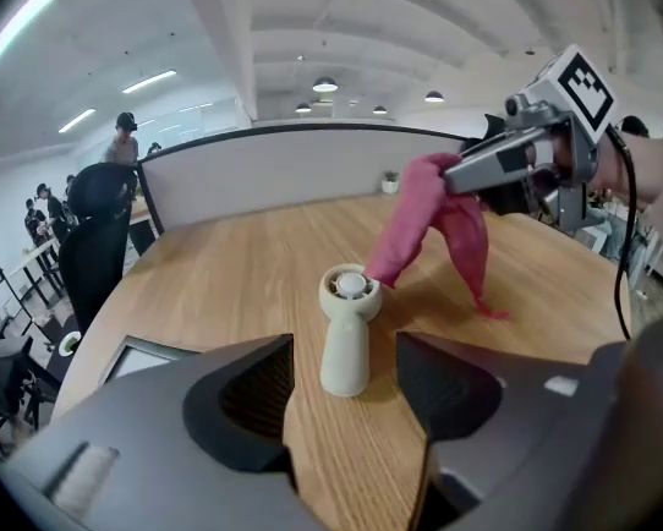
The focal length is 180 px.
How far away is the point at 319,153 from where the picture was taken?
1.785ft

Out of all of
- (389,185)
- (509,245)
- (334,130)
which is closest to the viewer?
(509,245)

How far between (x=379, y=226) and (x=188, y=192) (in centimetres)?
59.1

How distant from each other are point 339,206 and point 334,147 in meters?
0.209

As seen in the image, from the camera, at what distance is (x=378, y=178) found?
2.121ft

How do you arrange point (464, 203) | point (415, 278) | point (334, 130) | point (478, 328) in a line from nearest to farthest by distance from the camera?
point (464, 203) < point (478, 328) < point (415, 278) < point (334, 130)

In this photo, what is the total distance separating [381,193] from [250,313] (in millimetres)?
621

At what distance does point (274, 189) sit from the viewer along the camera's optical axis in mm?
568

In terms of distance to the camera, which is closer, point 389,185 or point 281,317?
point 281,317

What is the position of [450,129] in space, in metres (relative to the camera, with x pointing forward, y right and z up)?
(4.264, 3.788, 4.354)

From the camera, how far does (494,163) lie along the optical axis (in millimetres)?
97

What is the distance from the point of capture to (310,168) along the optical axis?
56.2 centimetres

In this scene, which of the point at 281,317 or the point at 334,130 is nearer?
the point at 281,317

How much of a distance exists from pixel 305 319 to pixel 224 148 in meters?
0.554

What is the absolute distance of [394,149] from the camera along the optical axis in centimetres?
60.0

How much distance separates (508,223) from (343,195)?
0.570m

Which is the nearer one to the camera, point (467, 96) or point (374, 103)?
point (467, 96)

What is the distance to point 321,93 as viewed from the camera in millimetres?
4676

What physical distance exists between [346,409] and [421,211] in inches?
6.95

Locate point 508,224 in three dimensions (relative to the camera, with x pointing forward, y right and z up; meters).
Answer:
(0.404, 0.529, 0.112)

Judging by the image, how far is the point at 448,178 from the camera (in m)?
0.126

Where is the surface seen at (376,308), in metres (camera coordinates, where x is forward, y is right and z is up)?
(0.202, 0.049, -0.050)

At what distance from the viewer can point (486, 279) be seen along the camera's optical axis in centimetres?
24.4
